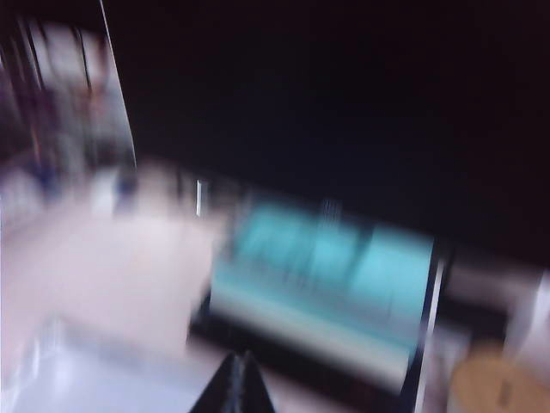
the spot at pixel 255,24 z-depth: 0.35 metres
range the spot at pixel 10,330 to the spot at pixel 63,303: 0.07 metres
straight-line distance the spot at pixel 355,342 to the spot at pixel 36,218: 0.59 metres
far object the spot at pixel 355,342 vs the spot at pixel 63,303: the spot at pixel 63,303
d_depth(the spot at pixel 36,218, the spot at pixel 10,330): 0.16 metres
